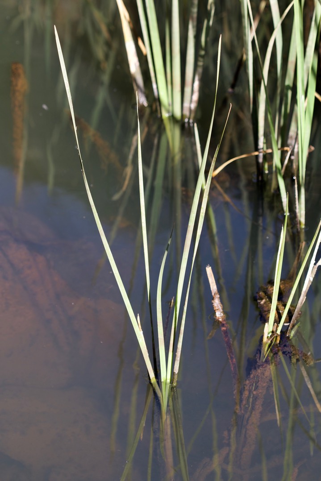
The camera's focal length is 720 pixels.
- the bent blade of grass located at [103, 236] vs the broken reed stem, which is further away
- The broken reed stem
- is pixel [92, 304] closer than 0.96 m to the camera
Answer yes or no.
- No
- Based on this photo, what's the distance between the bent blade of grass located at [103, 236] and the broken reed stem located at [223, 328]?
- 0.32 m
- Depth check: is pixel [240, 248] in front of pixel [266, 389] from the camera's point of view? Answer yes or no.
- No
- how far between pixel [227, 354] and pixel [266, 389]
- 0.09 m
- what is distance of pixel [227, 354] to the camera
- 1.18 m
